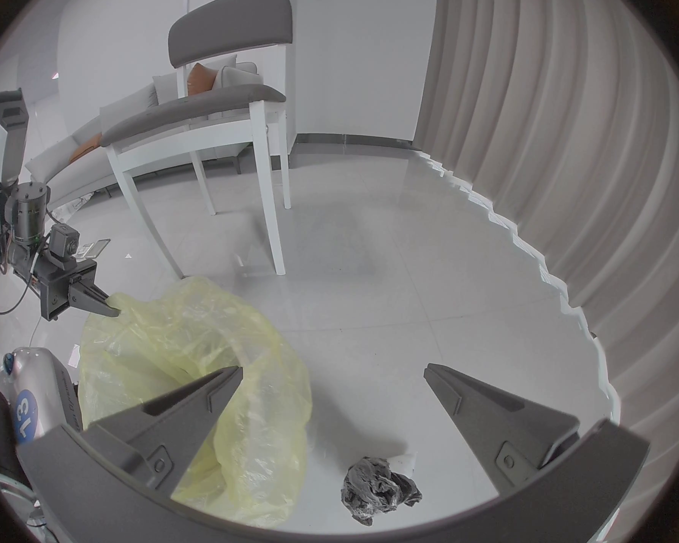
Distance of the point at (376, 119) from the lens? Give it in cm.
Somewhere near 148.9cm.
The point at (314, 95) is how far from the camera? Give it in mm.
About 1300mm from the camera.
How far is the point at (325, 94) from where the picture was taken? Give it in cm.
Roughly 130.0cm from the viewpoint.
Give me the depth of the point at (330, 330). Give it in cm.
I'd estimate 44.5cm.
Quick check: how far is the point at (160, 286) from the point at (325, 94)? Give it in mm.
Looks like 1794mm.
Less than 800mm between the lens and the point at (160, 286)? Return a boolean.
True
